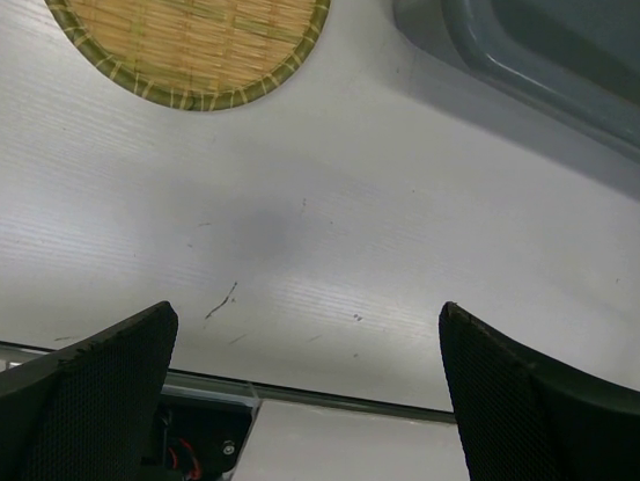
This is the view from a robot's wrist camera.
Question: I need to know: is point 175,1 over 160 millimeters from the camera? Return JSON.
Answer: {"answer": true}

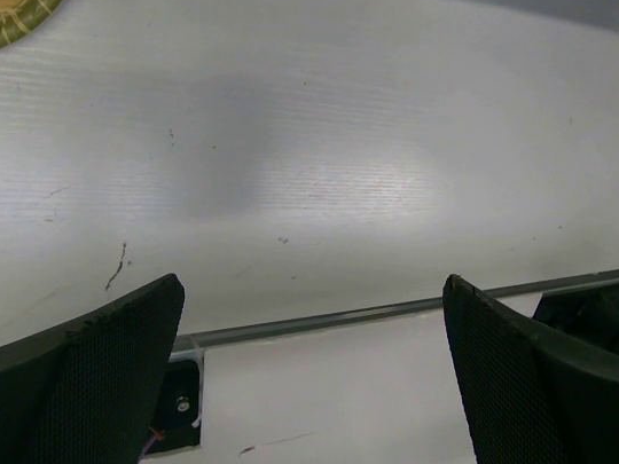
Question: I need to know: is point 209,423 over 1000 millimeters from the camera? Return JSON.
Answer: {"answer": false}

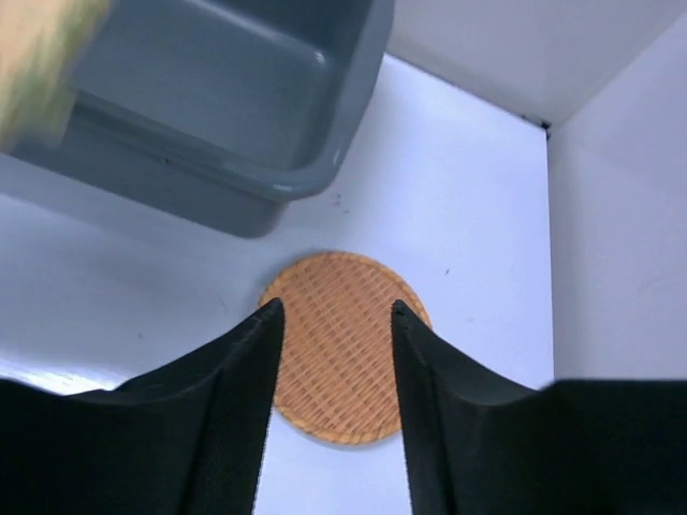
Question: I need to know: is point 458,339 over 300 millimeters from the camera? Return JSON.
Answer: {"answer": true}

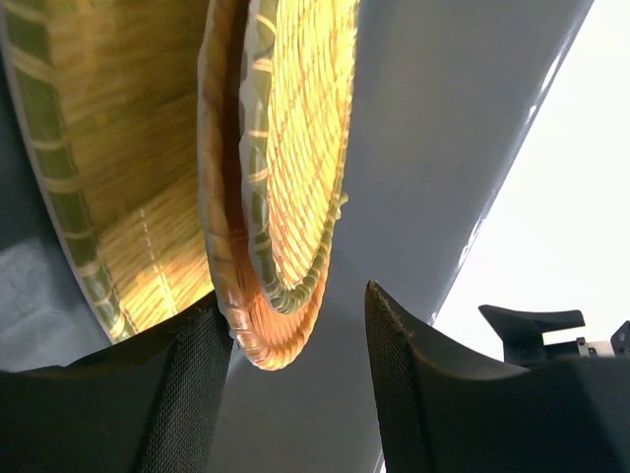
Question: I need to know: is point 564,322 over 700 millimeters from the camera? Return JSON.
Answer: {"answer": false}

